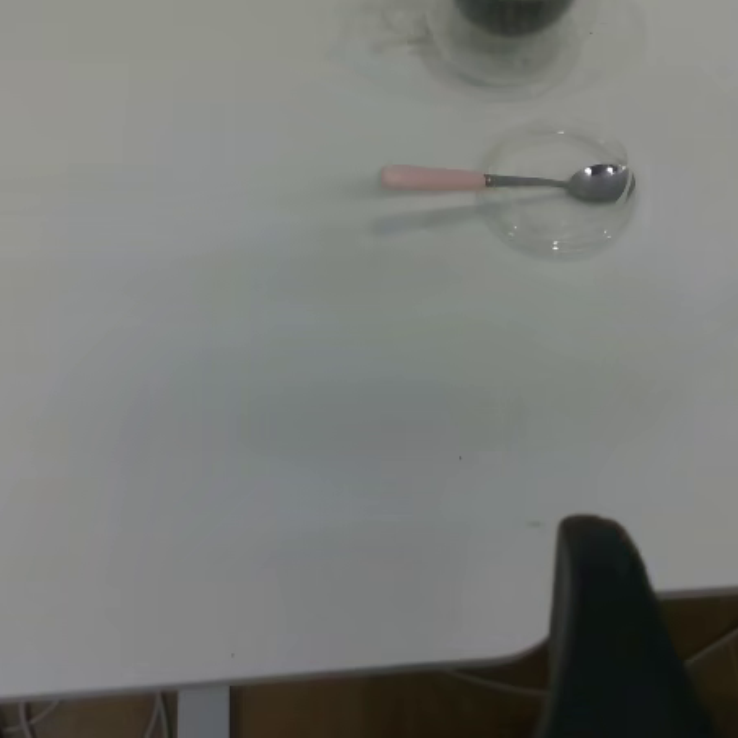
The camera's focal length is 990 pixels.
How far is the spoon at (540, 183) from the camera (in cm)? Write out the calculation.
True span ≈ 13.9 cm
Edges: (382, 183), (631, 183)
Span in pixels = 631 - 382 = 249 px
Depth = focal length · true span / span in pixels = 990 · 13.9 / 249 = 55.3 cm
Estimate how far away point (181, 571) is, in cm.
47.2
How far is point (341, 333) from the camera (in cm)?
52.6
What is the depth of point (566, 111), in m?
0.589
